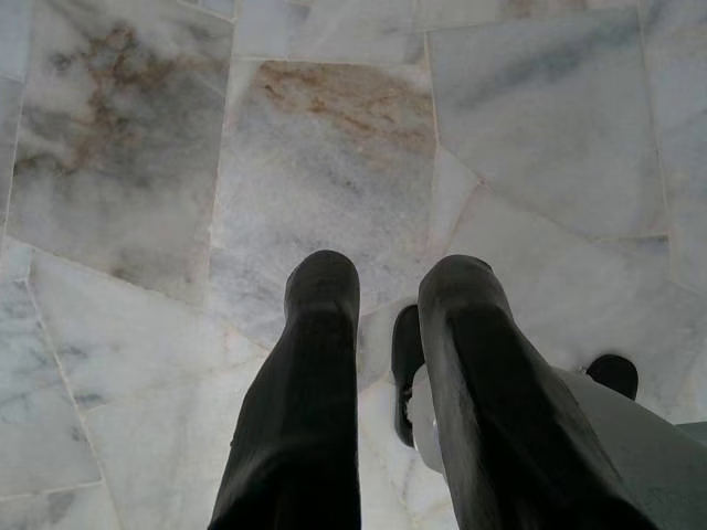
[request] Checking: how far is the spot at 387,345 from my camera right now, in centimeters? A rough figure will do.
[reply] It's about 64 centimeters away.
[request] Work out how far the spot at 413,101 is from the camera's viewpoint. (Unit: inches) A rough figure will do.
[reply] About 26 inches.
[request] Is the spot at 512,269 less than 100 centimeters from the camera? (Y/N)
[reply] Y
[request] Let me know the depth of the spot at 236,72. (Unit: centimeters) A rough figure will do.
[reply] Looks like 65 centimeters.
